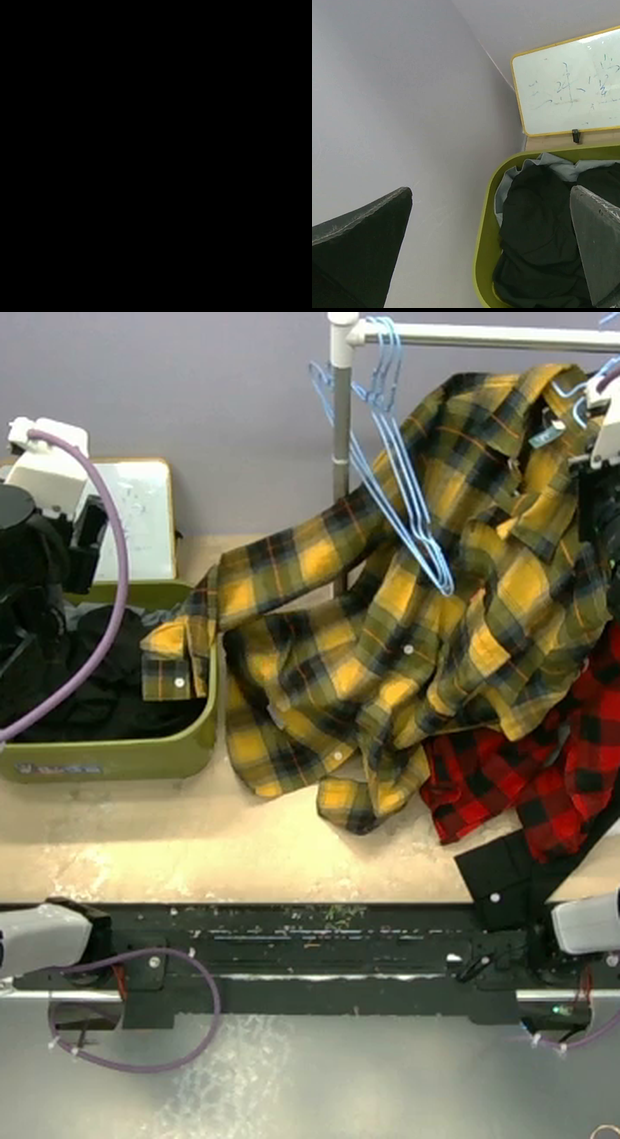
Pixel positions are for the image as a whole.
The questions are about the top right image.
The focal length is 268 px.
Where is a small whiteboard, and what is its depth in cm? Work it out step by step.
Pixel: (581, 81)
Edge pixels: (575, 38), (584, 130)
Size in the image = √((584 - 575)² + (130 - 38)²) = 92 px
Real size ≈ 20.9 cm
Distance from the camera = focal length × real size / size in the image = 268 × 20.9 / 92 = 60.9 cm
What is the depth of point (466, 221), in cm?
57.1
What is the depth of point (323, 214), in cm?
33.1
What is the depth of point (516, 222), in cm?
48.0
